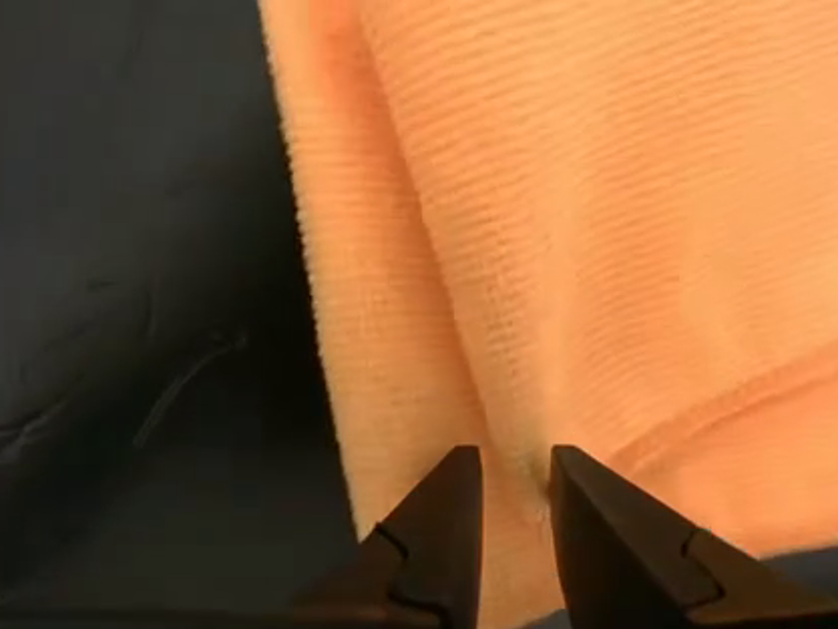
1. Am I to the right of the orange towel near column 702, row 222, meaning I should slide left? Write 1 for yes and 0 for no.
0
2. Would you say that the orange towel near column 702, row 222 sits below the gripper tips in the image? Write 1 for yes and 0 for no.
0
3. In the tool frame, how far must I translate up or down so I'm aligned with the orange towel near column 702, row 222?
Up 0.040 meters
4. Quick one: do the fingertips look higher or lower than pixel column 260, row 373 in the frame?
Lower
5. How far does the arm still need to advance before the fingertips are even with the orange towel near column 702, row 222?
About 0.023 meters
